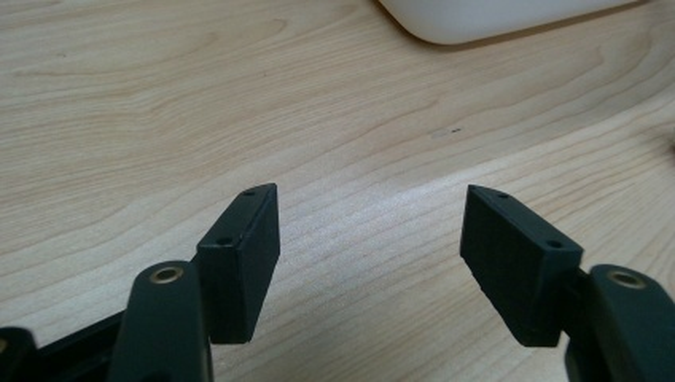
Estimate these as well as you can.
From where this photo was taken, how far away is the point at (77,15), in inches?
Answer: 7.7
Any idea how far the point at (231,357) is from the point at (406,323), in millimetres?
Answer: 63
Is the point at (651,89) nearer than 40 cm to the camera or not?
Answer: yes
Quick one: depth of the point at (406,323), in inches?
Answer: 5.0
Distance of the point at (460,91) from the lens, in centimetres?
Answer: 19.3
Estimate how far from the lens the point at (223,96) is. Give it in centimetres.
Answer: 17.5
